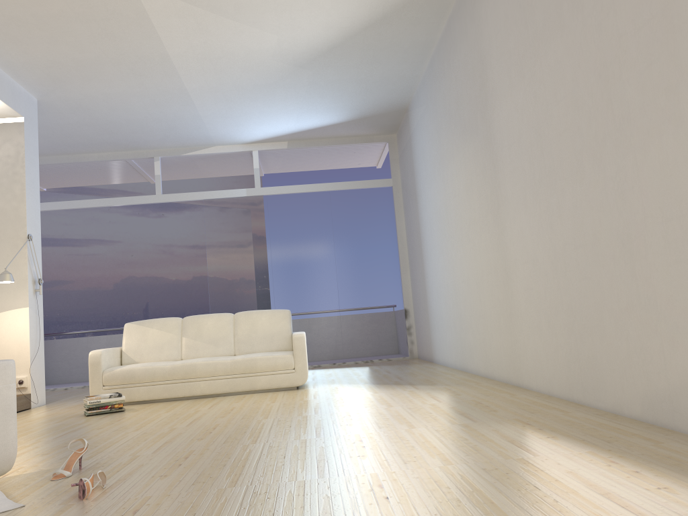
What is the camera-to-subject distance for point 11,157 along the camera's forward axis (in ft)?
21.9

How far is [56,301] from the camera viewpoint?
41.7 ft

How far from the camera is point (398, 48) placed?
21.6ft

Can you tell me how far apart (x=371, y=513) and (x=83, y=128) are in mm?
7720

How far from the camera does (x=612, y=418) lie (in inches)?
124

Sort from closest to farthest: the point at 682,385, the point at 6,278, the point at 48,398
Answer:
the point at 682,385 < the point at 6,278 < the point at 48,398

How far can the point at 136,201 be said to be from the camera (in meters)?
9.26

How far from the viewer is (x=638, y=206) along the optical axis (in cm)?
287

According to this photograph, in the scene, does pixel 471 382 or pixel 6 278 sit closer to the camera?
pixel 471 382

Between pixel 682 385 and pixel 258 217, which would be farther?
pixel 258 217

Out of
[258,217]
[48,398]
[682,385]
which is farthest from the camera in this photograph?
[258,217]

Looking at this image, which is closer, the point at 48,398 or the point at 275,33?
the point at 275,33

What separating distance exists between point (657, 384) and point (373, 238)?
6.74 m

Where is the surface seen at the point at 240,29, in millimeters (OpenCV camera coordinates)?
(-1018, -2257, 5879)

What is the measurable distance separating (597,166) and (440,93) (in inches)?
140

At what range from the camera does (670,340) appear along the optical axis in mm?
2698

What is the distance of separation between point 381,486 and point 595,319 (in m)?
1.82

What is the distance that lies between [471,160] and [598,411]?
284 centimetres

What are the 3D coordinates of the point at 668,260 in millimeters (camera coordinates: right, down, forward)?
(1453, 11, 2671)

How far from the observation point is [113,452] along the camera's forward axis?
3.38 meters

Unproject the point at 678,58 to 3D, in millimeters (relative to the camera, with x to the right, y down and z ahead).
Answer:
(1399, -837, 2494)

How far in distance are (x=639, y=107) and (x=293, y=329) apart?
6992 mm

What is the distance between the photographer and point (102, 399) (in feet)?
17.4
